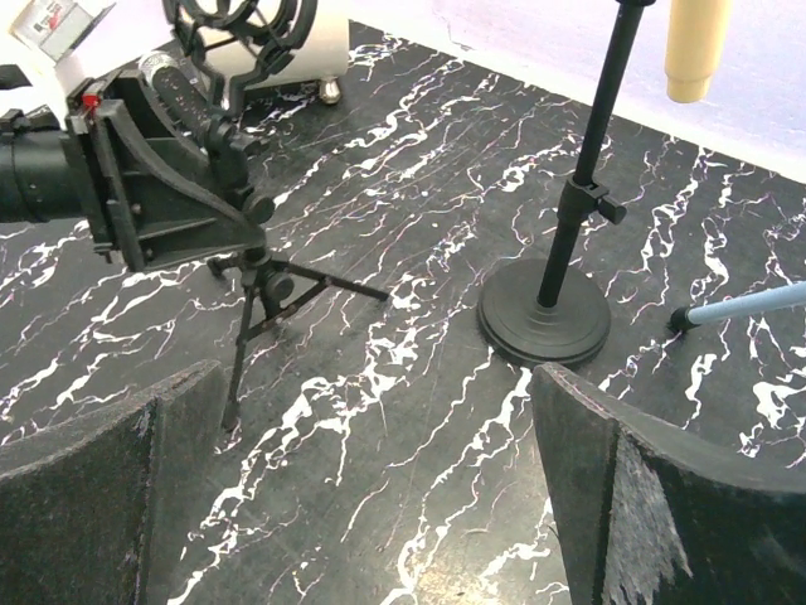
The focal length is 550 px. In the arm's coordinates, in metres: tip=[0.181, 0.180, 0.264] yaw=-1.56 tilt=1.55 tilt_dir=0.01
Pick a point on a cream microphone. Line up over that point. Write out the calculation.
Cream microphone: at (686, 56)
Spot straight below the gripper: (406, 586)
Error right in the image ≈ 0.181 m
Error up in the image ≈ 0.241 m
Image right, in the arm's axes = (cos(yaw), sin(yaw)) = (cos(-1.56), sin(-1.56)) = (0.011, -1.000)
Image up, in the arm's axes = (-sin(yaw), cos(yaw)) = (1.000, 0.011)
Move = error right × image right + error up × image up = 0.181 × (0.011, -1.000) + 0.241 × (1.000, 0.011) = (0.243, -0.178) m
New position = tip + move = (0.181, 0.180) + (0.243, -0.178) = (0.424, 0.002) m
Distance to move = √(0.243² + (-0.178)²) = 0.301 m
Lined up already (within 0.02 m)? 0.301 ≥ 0.02, so no
